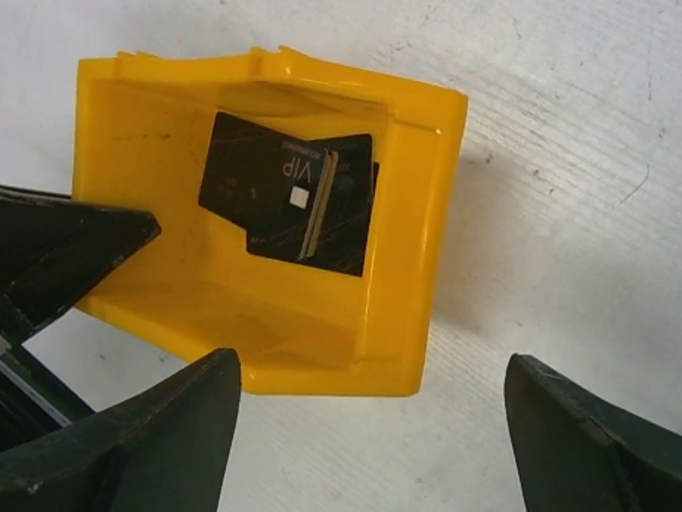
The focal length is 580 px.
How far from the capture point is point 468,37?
286mm

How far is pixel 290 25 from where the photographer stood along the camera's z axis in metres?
0.326

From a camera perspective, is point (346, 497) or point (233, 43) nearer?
point (346, 497)

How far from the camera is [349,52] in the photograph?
1.024 ft

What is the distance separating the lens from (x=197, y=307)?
0.939ft

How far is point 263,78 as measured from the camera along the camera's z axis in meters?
0.207

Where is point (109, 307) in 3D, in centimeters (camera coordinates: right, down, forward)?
(-10.7, 2.4, 27.7)

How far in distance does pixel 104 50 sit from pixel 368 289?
10.65 inches

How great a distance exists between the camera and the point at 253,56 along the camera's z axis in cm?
20.8

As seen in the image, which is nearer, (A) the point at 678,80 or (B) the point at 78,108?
(A) the point at 678,80

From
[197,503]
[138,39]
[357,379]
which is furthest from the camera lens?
[138,39]

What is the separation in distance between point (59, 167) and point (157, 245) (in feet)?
0.421

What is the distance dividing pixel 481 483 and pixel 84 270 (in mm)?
222

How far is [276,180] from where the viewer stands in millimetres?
304

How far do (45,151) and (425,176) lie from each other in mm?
306

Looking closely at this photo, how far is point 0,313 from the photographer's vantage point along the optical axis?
253 mm

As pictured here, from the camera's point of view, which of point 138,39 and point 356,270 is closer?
point 356,270

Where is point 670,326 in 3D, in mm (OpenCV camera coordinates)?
(149, 32, 250)

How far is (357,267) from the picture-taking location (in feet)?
0.927

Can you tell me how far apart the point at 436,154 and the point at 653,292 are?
131 mm

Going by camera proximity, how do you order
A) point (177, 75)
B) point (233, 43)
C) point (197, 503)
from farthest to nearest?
point (233, 43), point (177, 75), point (197, 503)

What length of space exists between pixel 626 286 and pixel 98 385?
32.9 centimetres

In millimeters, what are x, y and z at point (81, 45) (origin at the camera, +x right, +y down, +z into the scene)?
(-164, -133, 387)
